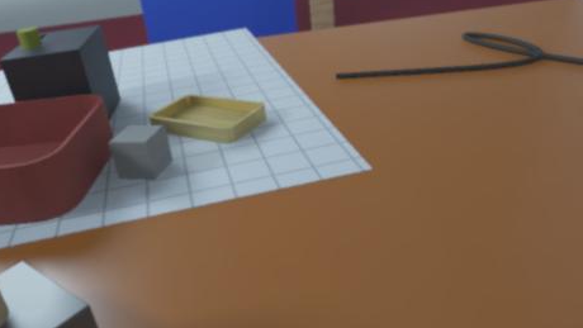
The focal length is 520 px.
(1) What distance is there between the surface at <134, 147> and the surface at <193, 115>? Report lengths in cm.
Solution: 9.5
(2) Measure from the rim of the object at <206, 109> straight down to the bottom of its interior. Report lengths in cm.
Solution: 0.8
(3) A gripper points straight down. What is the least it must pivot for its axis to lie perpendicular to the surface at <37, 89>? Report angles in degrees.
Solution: 90
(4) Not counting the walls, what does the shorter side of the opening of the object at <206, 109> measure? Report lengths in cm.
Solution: 4.2
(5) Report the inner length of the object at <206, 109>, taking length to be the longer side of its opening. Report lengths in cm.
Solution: 7.1
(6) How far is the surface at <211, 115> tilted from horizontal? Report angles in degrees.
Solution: 0
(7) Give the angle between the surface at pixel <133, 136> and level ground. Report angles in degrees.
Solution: 1
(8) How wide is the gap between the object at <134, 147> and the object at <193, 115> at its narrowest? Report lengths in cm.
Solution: 3.2
